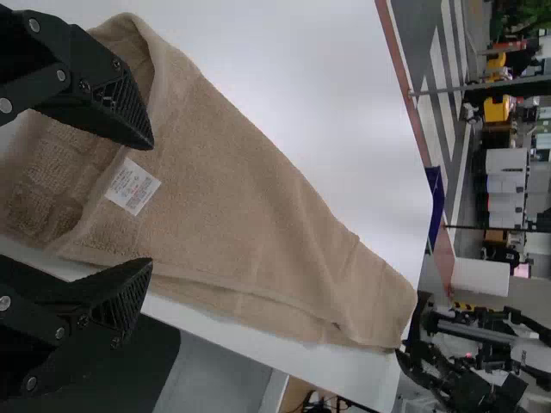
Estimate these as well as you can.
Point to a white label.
(133, 186)
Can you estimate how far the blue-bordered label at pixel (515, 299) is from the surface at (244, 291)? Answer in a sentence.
The camera can't see the blue-bordered label from here.
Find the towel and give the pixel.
(250, 198)
